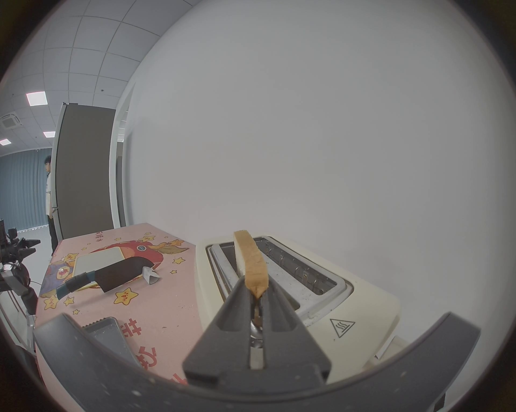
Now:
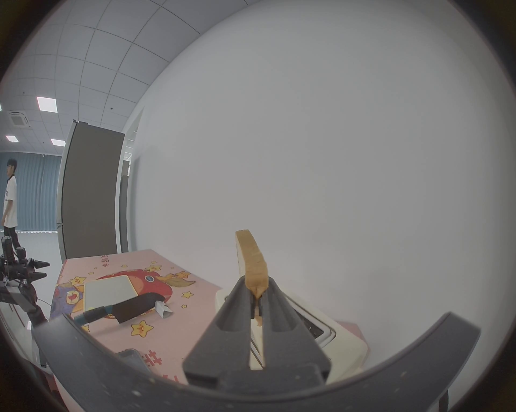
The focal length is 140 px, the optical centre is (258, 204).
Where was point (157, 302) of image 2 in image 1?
[144, 268]
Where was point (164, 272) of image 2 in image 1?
[157, 241]
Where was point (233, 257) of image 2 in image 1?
[226, 213]
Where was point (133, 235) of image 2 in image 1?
[130, 212]
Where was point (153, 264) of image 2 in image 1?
[147, 235]
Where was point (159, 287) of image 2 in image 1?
[150, 255]
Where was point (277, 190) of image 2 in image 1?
[274, 129]
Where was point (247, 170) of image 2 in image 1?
[240, 115]
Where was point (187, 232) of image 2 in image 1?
[179, 194]
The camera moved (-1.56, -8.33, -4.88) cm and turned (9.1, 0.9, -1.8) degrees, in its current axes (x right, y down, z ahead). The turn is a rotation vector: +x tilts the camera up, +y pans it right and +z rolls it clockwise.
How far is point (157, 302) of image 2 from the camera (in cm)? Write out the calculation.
Same point in image 1: (144, 268)
Lens distortion: too large to triangulate
Depth by eye: about 29.6 cm
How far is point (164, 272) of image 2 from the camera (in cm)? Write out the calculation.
Same point in image 1: (157, 241)
Lens distortion: too large to triangulate
Depth by eye: about 49.9 cm
